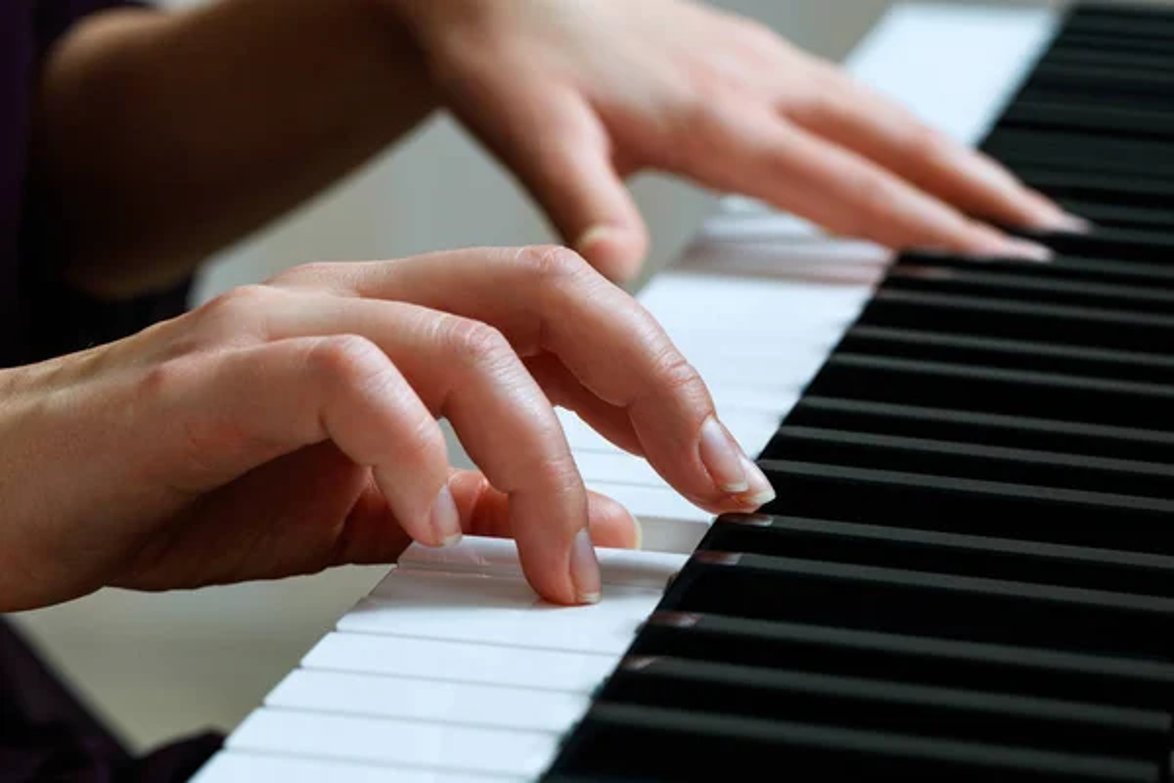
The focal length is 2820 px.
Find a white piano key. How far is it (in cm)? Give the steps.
Pixel: (396, 742)
Edges: (239, 731), (552, 754)
Size in the image = sqrt((552 - 239)**2 + (754 - 731)**2) = 314 px
Real size ~ 4.8 cm
Depth = focal length * real size / size in the image = 2820 * 4.8 / 314 = 43.1 cm
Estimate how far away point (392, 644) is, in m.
0.468
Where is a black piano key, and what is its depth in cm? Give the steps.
Pixel: (887, 707)
Edges: (609, 680), (1165, 735)
Size in the image = sqrt((1165 - 609)**2 + (735 - 680)**2) = 559 px
Real size ~ 8.8 cm
Depth = focal length * real size / size in the image = 2820 * 8.8 / 559 = 44.4 cm
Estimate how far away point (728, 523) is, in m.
0.510
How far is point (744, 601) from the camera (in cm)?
48.7
